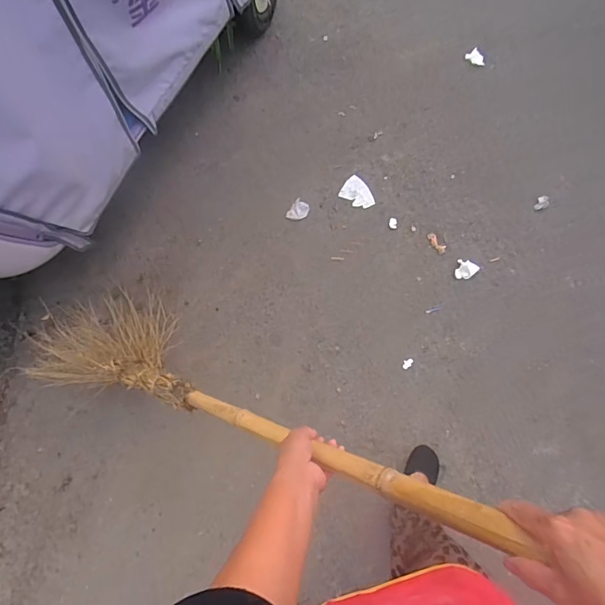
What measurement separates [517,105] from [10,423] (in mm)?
2069

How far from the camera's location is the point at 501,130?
159.1 cm

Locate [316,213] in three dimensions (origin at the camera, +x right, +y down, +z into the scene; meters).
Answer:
(0.049, -0.314, 1.485)

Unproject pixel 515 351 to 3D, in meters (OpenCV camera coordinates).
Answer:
(0.680, 0.155, 1.344)

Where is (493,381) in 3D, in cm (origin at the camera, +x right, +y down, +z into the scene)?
(58.1, 24.2, 128.6)

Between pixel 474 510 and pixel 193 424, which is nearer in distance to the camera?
pixel 474 510

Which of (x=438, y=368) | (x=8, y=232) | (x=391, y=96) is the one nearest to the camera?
(x=8, y=232)

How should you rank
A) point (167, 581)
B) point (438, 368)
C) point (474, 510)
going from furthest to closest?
point (438, 368)
point (167, 581)
point (474, 510)

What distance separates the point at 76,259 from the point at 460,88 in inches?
62.31

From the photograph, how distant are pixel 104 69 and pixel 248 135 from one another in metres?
0.617

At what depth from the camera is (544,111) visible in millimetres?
1603

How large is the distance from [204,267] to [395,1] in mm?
1439

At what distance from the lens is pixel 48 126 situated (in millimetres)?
968

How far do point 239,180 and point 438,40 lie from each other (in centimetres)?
97.1

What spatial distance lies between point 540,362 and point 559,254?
15.99 inches

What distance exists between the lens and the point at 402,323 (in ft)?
4.402

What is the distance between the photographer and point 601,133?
1.584 meters

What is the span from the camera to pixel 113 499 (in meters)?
1.172

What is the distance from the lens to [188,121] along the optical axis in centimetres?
157.6

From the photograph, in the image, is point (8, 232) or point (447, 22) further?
point (447, 22)

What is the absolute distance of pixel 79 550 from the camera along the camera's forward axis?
1.129 metres

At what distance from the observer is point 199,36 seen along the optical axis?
1353 mm
